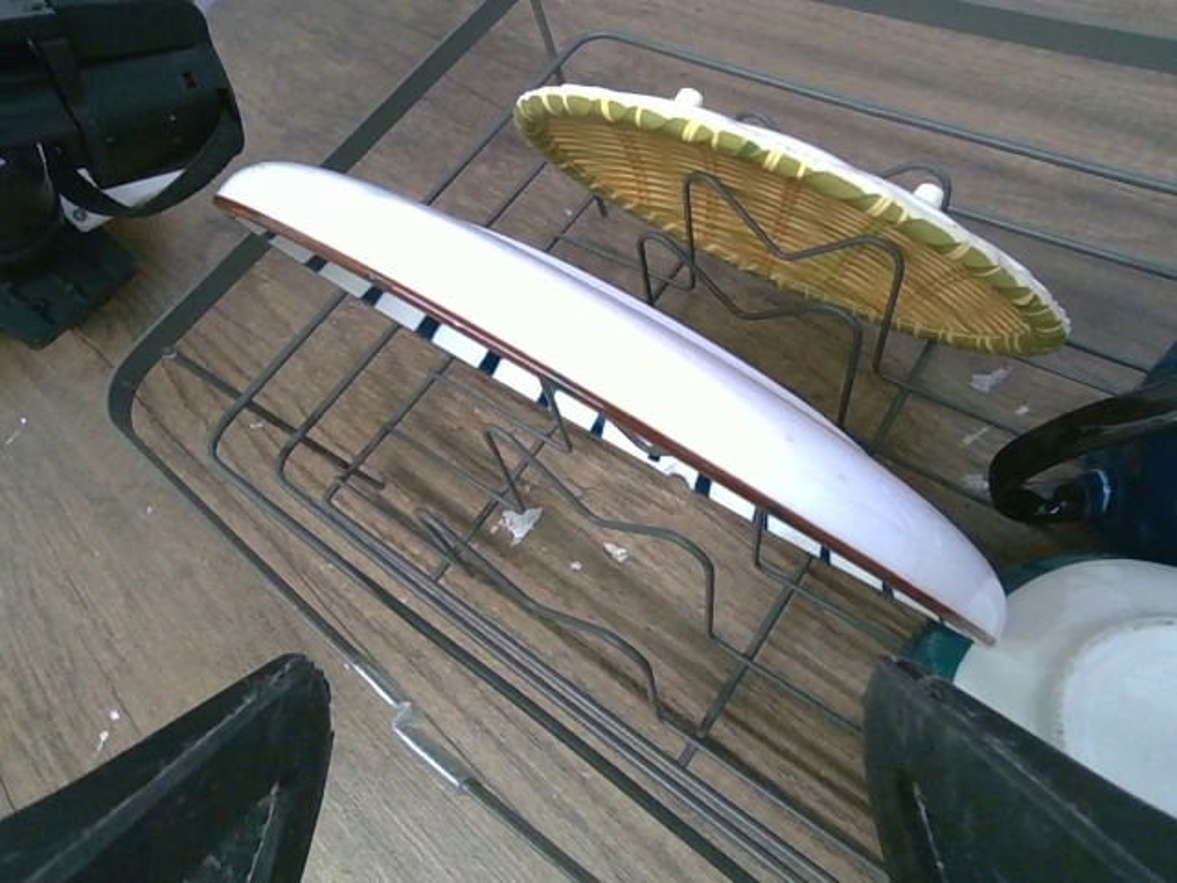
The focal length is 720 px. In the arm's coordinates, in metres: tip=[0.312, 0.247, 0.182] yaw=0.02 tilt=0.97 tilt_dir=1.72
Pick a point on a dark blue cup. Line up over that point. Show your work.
Dark blue cup: pixel (1122, 436)
Where the gripper would land: (690, 792)
Gap right in the picture ≈ 0.121 m
Gap up in the picture ≈ 0.076 m
Picture right, in the arm's axes = (cos(yaw), sin(yaw)) = (cos(0.02), sin(0.02)) = (1.000, 0.020)
Picture up, in the arm's axes = (-sin(yaw), cos(yaw)) = (-0.020, 1.000)
Move = gap right × picture right + gap up × picture up = 0.121 × (1.000, 0.020) + 0.076 × (-0.020, 1.000) = (0.119, 0.078) m
Goal = tip + move = (0.312, 0.247) + (0.119, 0.078) = (0.431, 0.325) m
Length of the move = √(0.119² + 0.078²) = 0.142 m
Lined up already (within 0.02 m)? 0.142 ≥ 0.02, so no
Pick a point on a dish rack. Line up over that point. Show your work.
Dish rack: pixel (328, 495)
Where the gripper would land: (690, 792)
Gap right in the picture ≈ -0.152 m
Gap up in the picture ≈ 0.119 m
Picture right, in the arm's axes = (cos(yaw), sin(yaw)) = (cos(0.02), sin(0.02)) = (1.000, 0.020)
Picture up, in the arm's axes = (-sin(yaw), cos(yaw)) = (-0.020, 1.000)
Move = gap right × picture right + gap up × picture up = -0.152 × (1.000, 0.020) + 0.119 × (-0.020, 1.000) = (-0.154, 0.116) m
Goal = tip + move = (0.312, 0.247) + (-0.154, 0.116) = (0.158, 0.363) m
Length of the move = √((-0.154)² + 0.116²) = 0.193 m
Lined up already (within 0.02 m)? 0.193 ≥ 0.02, so no
